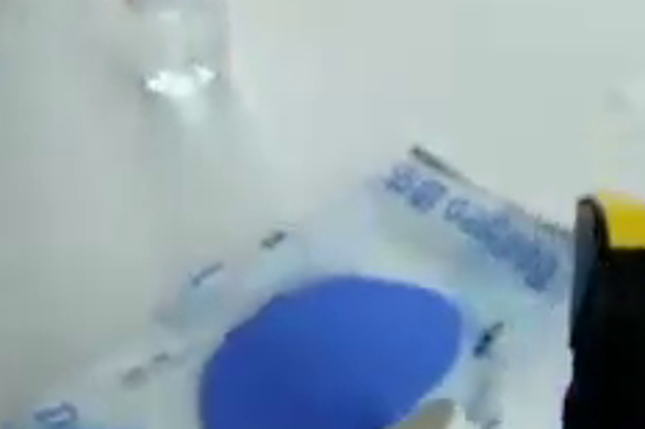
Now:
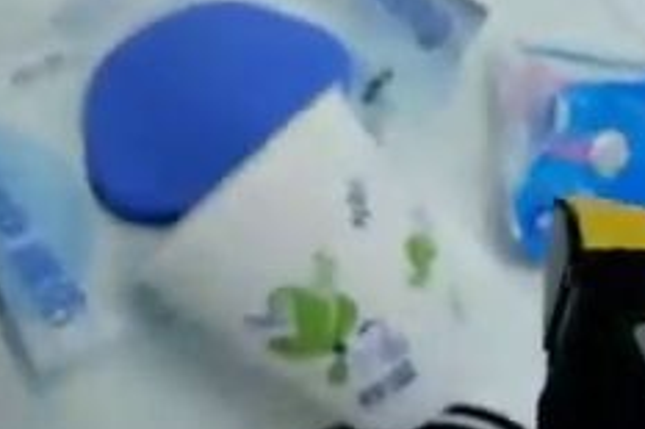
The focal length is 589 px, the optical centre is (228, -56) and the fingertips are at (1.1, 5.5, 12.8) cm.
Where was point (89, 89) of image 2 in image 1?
[203, 387]
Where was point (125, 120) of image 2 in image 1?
[245, 417]
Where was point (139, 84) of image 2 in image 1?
[254, 379]
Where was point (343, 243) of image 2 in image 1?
out of view
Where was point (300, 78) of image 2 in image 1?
[414, 351]
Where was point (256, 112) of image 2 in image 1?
[373, 393]
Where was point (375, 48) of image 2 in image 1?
[484, 299]
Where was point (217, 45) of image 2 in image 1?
[328, 328]
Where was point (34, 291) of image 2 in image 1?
out of view
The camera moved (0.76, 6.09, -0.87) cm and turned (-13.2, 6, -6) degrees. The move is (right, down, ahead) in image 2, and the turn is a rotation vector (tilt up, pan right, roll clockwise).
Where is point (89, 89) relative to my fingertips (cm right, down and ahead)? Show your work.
In image 1: (203, 387)
Lens distortion: too large to triangulate
Depth ≈ 20.4 cm
Right of the camera ≈ -5.0 cm
Down from the camera ≈ 5.3 cm
Offset = (right, down, depth) − fingertips = (-5.0, 5.3, 20.4) − (1.1, 5.5, 12.8) = (-6.1, -0.2, 7.6) cm
Between the fingers? no
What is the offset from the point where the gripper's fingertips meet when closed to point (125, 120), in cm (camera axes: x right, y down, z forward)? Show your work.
In image 1: (245, 417)
Lens distortion: too large to triangulate
Depth ≈ 19.6 cm
Right of the camera ≈ -3.6 cm
Down from the camera ≈ 6.1 cm
Offset = (right, down, depth) − fingertips = (-3.6, 6.1, 19.6) − (1.1, 5.5, 12.8) = (-4.7, 0.6, 6.8) cm
Between the fingers? no
